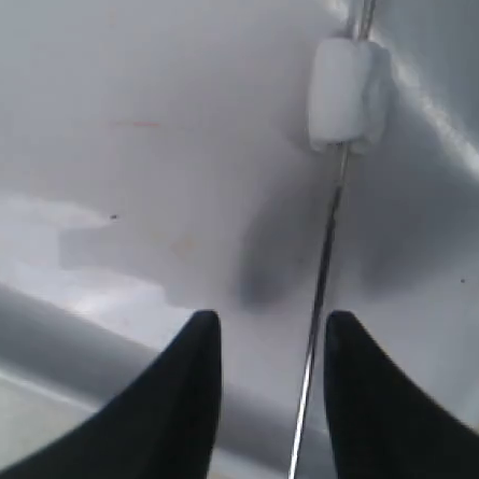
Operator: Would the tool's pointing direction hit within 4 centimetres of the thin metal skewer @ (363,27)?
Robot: no
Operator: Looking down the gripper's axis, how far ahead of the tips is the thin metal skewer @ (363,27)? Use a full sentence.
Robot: The forward distance from the fingertips along the gripper's pointing direction to the thin metal skewer @ (363,27) is 1.6 inches.
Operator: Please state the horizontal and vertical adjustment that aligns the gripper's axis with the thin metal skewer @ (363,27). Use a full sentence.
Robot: Aligning the claw with the thin metal skewer @ (363,27) in the tool frame takes 0.9 inches to the right and 2.7 inches up.
